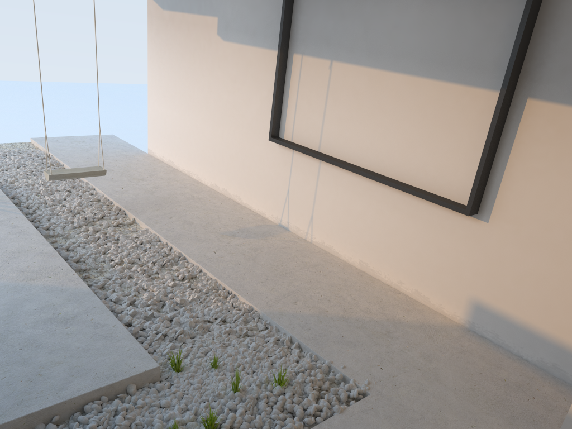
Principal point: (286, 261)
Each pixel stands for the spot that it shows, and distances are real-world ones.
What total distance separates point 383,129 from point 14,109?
33.4ft

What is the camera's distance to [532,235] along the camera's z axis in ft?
9.33

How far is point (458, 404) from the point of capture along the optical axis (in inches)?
101

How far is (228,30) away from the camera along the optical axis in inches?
179

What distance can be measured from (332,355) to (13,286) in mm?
1955

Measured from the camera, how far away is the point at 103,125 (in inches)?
410

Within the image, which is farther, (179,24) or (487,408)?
(179,24)

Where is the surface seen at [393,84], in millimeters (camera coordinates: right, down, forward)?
(723, -1186, 3315)

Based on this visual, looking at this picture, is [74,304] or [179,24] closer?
[74,304]

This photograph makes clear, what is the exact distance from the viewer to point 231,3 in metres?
4.44

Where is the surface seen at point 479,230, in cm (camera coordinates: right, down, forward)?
(121, -19, 308)

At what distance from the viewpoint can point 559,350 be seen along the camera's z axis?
286 centimetres

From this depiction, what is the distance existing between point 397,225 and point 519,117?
1.08 m

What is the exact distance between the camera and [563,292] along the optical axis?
2774 millimetres

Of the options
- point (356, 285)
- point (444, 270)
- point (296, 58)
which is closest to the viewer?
point (444, 270)

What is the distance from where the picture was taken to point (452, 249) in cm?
325

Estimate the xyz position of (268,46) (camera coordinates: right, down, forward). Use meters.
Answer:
(-0.14, -1.82, 4.18)

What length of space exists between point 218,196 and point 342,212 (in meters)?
1.65

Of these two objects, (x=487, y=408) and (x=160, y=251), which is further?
(x=160, y=251)

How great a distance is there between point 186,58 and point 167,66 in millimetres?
421

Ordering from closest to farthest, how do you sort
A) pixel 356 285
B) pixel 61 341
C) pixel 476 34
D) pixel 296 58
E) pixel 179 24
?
1. pixel 61 341
2. pixel 476 34
3. pixel 356 285
4. pixel 296 58
5. pixel 179 24

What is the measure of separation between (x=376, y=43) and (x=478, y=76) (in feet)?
2.64

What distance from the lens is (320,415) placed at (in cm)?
242
